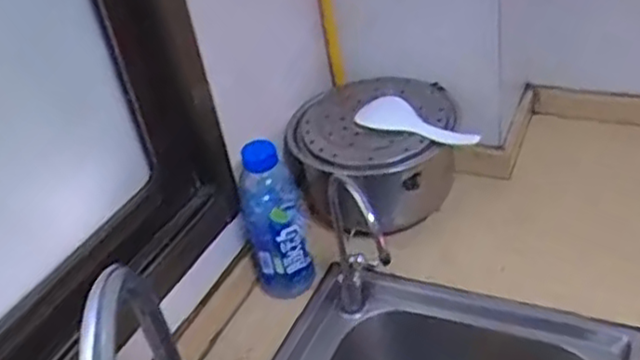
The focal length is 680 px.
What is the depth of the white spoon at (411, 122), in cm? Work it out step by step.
Edge pixels: (356, 113), (480, 139)
True size across the line of sight: about 16.5 cm
Size in pixels = sqrt((480 - 356)^2 + (139 - 113)^2) = 127 px
Distance = focal length * true size / size in pixels = 680 * 16.5 / 127 = 88.3 cm
